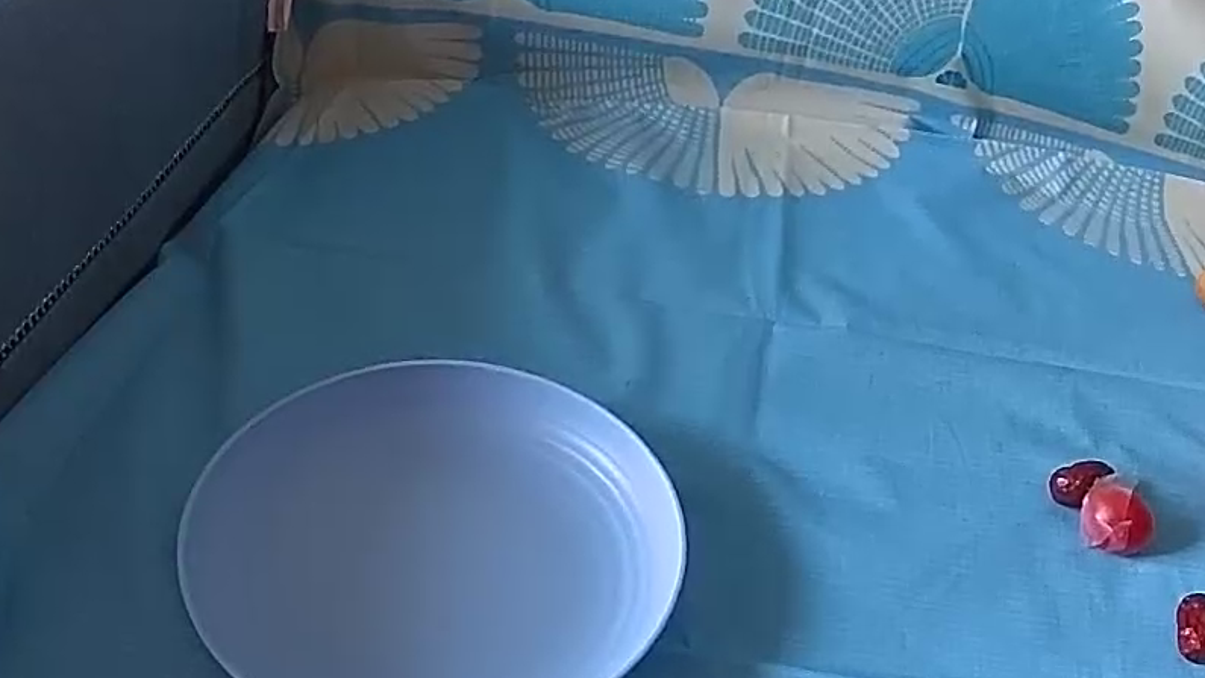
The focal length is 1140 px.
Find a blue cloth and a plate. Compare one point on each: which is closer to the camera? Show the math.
Blue cloth: at (832, 396), depth ≈ 54.3 cm
Plate: at (429, 548), depth ≈ 45.4 cm
Compare the depths: 45.4 < 54.3
Closer to the camera: plate
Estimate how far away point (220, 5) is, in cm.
64.8
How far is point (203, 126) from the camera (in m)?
0.643
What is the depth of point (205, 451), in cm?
49.0
